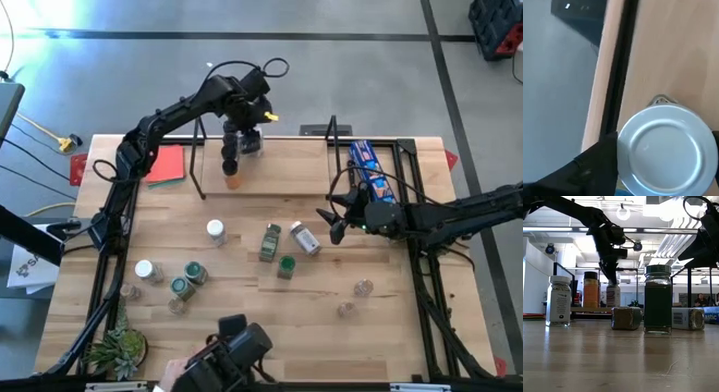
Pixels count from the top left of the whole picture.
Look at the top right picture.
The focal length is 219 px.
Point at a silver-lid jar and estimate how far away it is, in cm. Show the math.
Position in the image: (667, 153)
Endpoints: (624, 124), (708, 187)
Span in the image = sqrt((708 - 624)**2 + (187 - 124)**2) = 105 px
Actual span ~ 4.3 cm
Distance from the camera = focal length * actual span / span in the image = 219 * 4.3 / 105 = 9.0 cm
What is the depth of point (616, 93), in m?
0.211
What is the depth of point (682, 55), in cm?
19.5
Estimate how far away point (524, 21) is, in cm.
100.9
